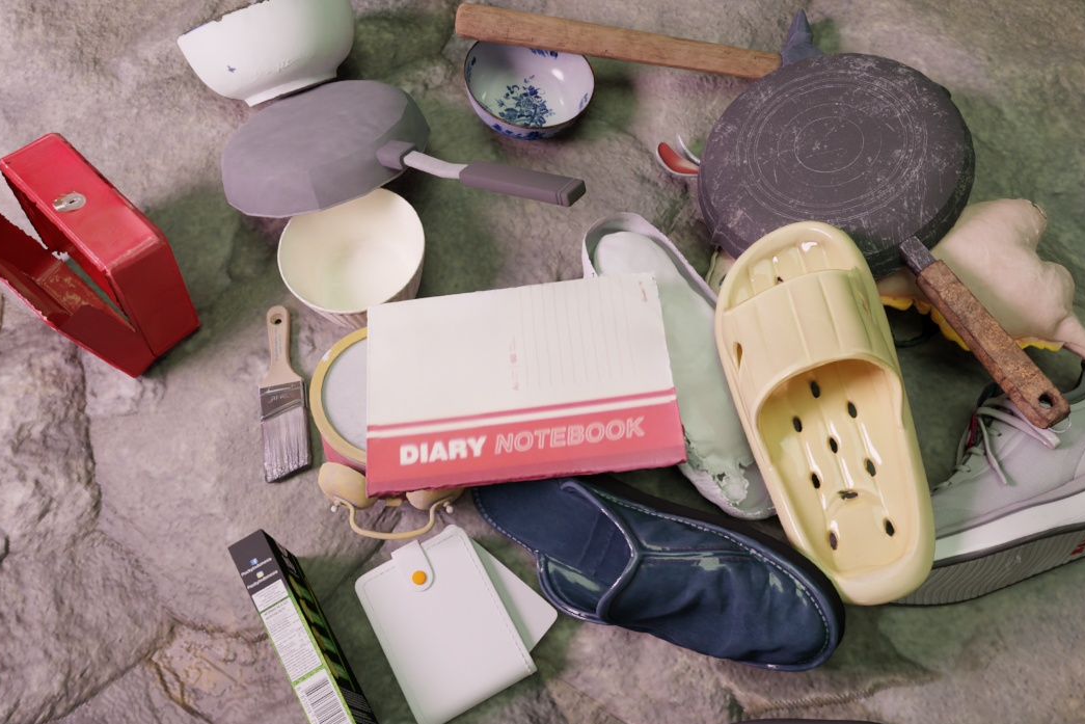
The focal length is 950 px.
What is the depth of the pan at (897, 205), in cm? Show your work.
Opposite edges: (698, 195), (1067, 403)
Physical size across the view ≈ 30.2 cm
Apparent size = √((1067 - 698)² + (403 - 195)²) = 424 px
Distance = focal length × physical size / apparent size = 950 × 30.2 / 424 = 67.7 cm
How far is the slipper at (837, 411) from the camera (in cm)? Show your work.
Opposite edges: (769, 232), (885, 602)
Physical size across the view ≈ 24.7 cm
Apparent size = √((885 - 769)² + (602 - 232)²) = 388 px
Distance = focal length × physical size / apparent size = 950 × 24.7 / 388 = 60.5 cm
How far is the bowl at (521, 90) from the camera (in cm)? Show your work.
Opposite edges: (465, 85), (594, 85)
Physical size across the view ≈ 11.2 cm
Apparent size = 594 - 465 = 129 px
Distance = focal length × physical size / apparent size = 950 × 11.2 / 129 = 82.5 cm
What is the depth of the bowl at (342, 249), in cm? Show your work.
Opposite edges: (277, 258), (424, 258)
Physical size across the view ≈ 11.8 cm
Apparent size = 424 - 277 = 147 px
Distance = focal length × physical size / apparent size = 950 × 11.8 / 147 = 76.3 cm
